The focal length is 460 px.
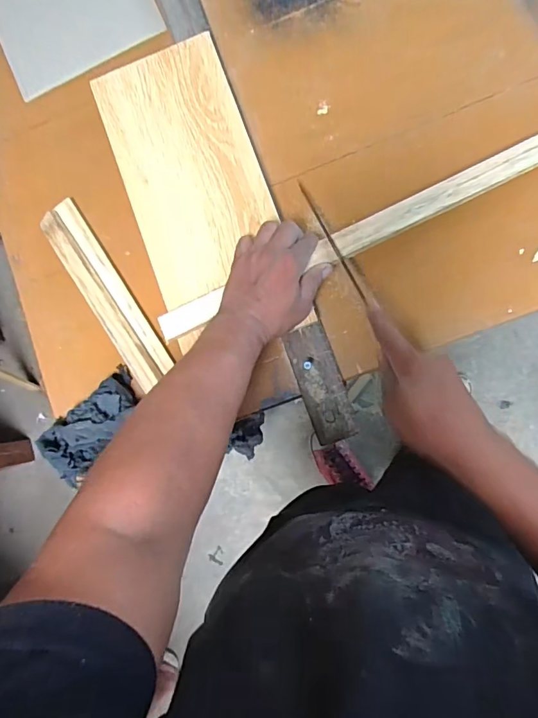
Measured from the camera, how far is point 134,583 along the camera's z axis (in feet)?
0.774

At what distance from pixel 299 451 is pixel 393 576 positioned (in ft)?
3.429

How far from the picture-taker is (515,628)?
10.26 inches

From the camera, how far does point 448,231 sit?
512 mm

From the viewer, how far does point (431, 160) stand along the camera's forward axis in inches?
20.95

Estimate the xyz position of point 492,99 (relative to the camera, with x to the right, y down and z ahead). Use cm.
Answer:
(25.7, -29.9, 53.1)

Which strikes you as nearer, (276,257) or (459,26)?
(276,257)

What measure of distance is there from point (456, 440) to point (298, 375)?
202mm

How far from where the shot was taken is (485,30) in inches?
21.16

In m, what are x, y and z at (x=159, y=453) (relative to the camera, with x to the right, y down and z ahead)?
(-0.067, 0.058, 0.283)

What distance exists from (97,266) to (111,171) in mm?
132

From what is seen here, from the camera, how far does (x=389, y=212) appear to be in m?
0.505

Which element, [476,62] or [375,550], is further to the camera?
[476,62]

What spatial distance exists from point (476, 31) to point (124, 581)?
0.661 metres

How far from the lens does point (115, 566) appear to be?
23.6cm

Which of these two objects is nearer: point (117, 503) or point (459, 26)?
point (117, 503)

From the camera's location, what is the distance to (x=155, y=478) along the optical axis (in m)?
0.275

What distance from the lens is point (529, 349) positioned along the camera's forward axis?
1.236m

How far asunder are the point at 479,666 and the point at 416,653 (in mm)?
33

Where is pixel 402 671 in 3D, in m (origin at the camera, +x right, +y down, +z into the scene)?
(0.061, 0.143, 0.211)

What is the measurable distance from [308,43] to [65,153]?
13.17 inches

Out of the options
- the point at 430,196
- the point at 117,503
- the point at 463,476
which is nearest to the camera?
the point at 117,503

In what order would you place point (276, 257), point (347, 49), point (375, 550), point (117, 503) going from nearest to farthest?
point (117, 503) < point (375, 550) < point (276, 257) < point (347, 49)
